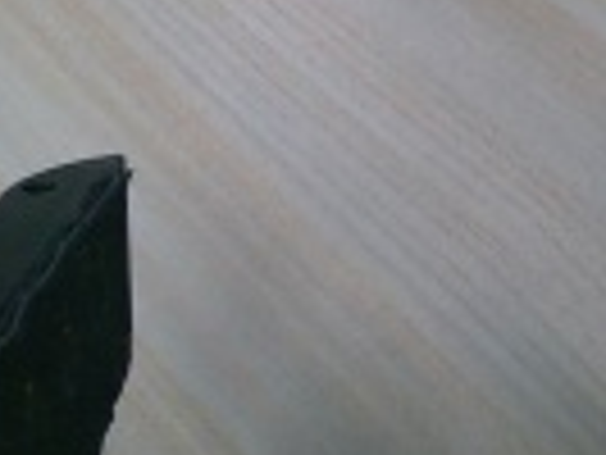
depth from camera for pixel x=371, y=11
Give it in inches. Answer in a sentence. Seen from the camera, pixel x=371, y=11 lies at a depth of 6.1 inches.
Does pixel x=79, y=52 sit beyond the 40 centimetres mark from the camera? no
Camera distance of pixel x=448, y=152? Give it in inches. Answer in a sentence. Pixel x=448, y=152 has a depth from the camera of 5.6 inches.
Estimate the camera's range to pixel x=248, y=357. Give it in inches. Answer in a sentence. The z-distance from the camera to pixel x=248, y=357 is 5.3 inches.
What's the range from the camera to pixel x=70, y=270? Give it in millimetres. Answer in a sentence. Pixel x=70, y=270 has a depth from the camera of 81 millimetres.
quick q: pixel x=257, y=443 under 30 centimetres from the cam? yes
